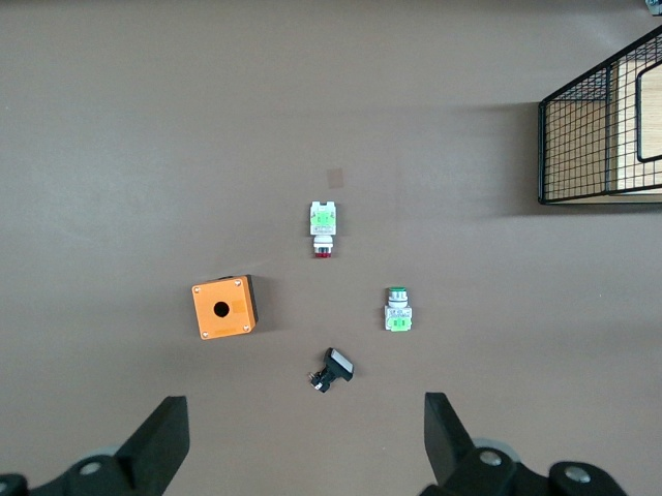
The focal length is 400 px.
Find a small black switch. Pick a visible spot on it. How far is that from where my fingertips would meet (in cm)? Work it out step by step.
Where the fingertips would meet: at (309, 403), depth: about 16.4 cm
Small black switch: at (334, 369), depth: about 59.5 cm
Forward = object depth - fingertip depth = 59.5 - 16.4 = 43.1 cm
Right of the fingertips: about 1.1 cm
Down from the fingertips: about 11.1 cm
Total distance = sqrt(forward^2 + right^2 + down^2) = sqrt(43.1^2 + 1.1^2 + 11.1^2) = 44.5 cm
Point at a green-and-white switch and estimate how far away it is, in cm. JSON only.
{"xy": [398, 310], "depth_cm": 59.7}
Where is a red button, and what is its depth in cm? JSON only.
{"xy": [324, 224], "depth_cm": 59.0}
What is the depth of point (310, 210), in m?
0.61
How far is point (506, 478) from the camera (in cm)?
9.6
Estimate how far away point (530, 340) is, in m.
0.63
